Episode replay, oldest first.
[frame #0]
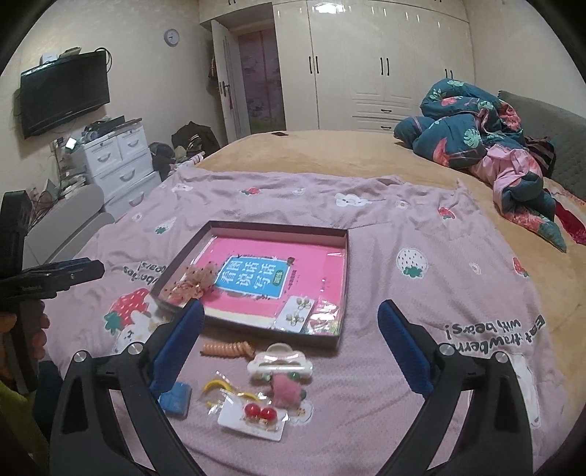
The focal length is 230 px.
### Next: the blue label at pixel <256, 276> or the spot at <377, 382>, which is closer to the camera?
I'd say the spot at <377, 382>.

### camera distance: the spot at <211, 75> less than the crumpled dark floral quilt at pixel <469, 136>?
No

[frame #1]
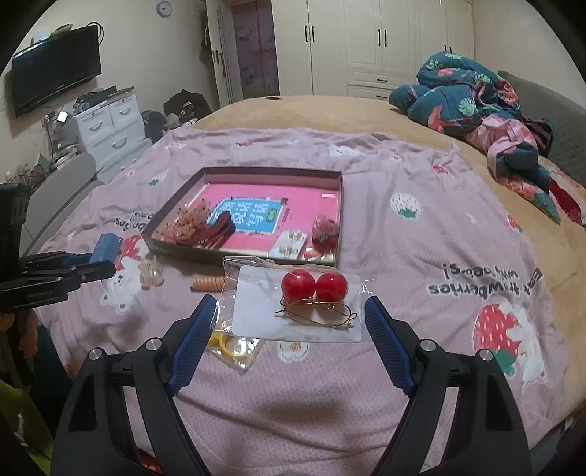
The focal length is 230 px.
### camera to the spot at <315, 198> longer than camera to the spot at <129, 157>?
No

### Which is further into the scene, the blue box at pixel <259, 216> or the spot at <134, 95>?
The spot at <134, 95>, by depth.

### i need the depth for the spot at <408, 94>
948 millimeters, roughly.

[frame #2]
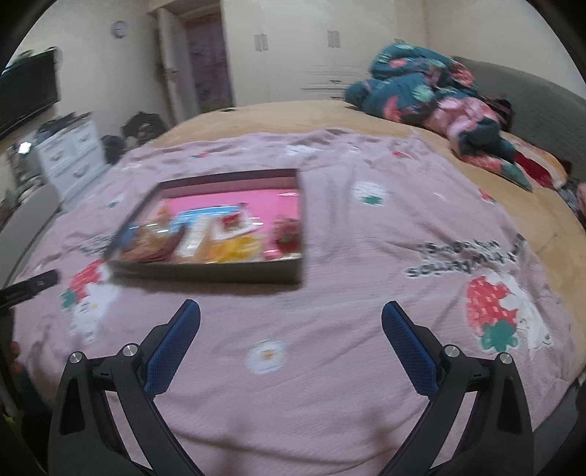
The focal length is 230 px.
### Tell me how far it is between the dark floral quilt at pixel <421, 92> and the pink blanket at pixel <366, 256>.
About 971 millimeters apart.

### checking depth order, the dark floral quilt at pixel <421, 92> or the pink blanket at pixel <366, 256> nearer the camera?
The pink blanket is closest.

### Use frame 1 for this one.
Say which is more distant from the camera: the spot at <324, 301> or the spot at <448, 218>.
My answer is the spot at <448, 218>.

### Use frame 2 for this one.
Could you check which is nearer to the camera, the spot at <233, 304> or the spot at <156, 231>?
It's the spot at <233, 304>.

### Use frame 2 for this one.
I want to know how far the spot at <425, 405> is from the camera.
Looks like 128 millimeters.

